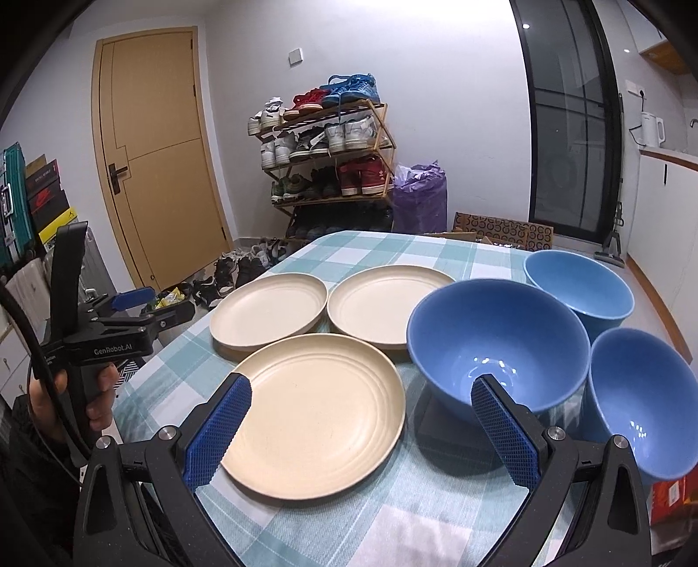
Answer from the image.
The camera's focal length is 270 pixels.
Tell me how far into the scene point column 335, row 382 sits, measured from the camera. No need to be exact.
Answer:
28 centimetres.
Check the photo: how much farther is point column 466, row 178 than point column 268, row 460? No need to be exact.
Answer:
87 centimetres.
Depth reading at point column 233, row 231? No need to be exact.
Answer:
207 centimetres.
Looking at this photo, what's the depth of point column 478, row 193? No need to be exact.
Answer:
109 centimetres.
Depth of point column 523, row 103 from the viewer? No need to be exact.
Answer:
75 centimetres.
